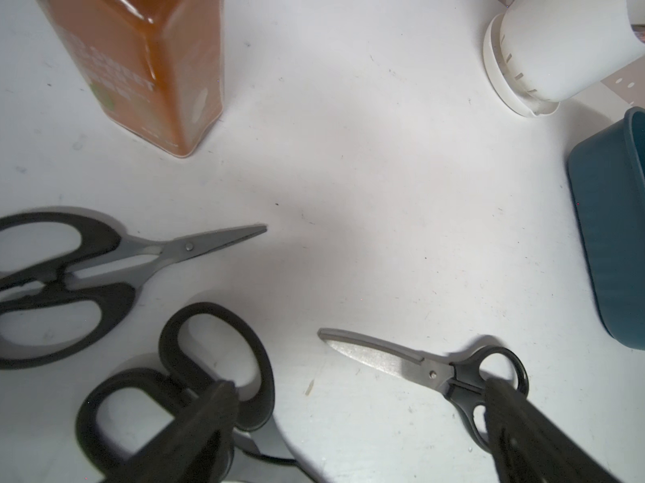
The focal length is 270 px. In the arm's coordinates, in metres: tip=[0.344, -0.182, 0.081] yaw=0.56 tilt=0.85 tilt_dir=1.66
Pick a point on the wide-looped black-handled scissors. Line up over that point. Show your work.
Wide-looped black-handled scissors: pixel (112, 289)
Going straight down, the gripper lands at: (306, 361)
Offset right in the image ≈ -0.092 m
Offset up in the image ≈ 0.035 m
Image right, in the arm's axes = (cos(yaw), sin(yaw)) = (cos(0.56), sin(0.56)) = (0.847, 0.531)
Image up, in the arm's axes = (-sin(yaw), cos(yaw)) = (-0.531, 0.847)
Move = offset right × image right + offset up × image up = -0.092 × (0.847, 0.531) + 0.035 × (-0.531, 0.847) = (-0.097, -0.019) m
New position = tip + move = (0.344, -0.182) + (-0.097, -0.019) = (0.247, -0.201) m
Length of the move = √((-0.097)² + (-0.019)²) = 0.099 m
Lined up already (within 0.02 m)? 0.099 ≥ 0.02, so no
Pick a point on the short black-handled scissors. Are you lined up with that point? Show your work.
Short black-handled scissors: pixel (262, 461)
Going straight down, the gripper lands at: (306, 361)
Offset right in the image ≈ -0.021 m
Offset up in the image ≈ -0.041 m
Image right, in the arm's axes = (cos(yaw), sin(yaw)) = (cos(0.56), sin(0.56)) = (0.847, 0.531)
Image up, in the arm's axes = (-sin(yaw), cos(yaw)) = (-0.531, 0.847)
Move = offset right × image right + offset up × image up = -0.021 × (0.847, 0.531) + (-0.041) × (-0.531, 0.847) = (0.004, -0.046) m
New position = tip + move = (0.344, -0.182) + (0.004, -0.046) = (0.348, -0.228) m
Length of the move = √(0.004² + (-0.046)²) = 0.046 m
Lined up (within 0.02 m)? 0.046 ≥ 0.02, so no
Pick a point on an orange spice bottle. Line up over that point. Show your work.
Orange spice bottle: pixel (144, 47)
Going straight down, the gripper lands at: (306, 361)
Offset right in the image ≈ -0.078 m
Offset up in the image ≈ 0.101 m
Image right, in the arm's axes = (cos(yaw), sin(yaw)) = (cos(0.56), sin(0.56)) = (0.847, 0.531)
Image up, in the arm's axes = (-sin(yaw), cos(yaw)) = (-0.531, 0.847)
Move = offset right × image right + offset up × image up = -0.078 × (0.847, 0.531) + 0.101 × (-0.531, 0.847) = (-0.120, 0.044) m
New position = tip + move = (0.344, -0.182) + (-0.120, 0.044) = (0.224, -0.138) m
Length of the move = √((-0.120)² + 0.044²) = 0.128 m
Lined up already (within 0.02 m)? 0.128 ≥ 0.02, so no
